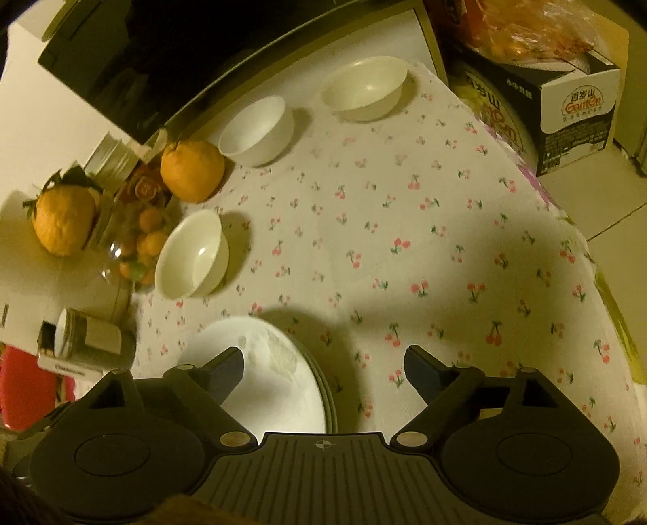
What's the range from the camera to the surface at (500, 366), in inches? The depth is 6.8in.
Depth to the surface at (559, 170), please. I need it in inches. Roughly 18.4in from the viewpoint.
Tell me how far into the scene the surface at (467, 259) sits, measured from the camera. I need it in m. Around 0.211m.
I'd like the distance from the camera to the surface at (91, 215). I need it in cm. Close to 29.9cm.
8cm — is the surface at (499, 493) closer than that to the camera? Yes
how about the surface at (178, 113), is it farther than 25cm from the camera Yes
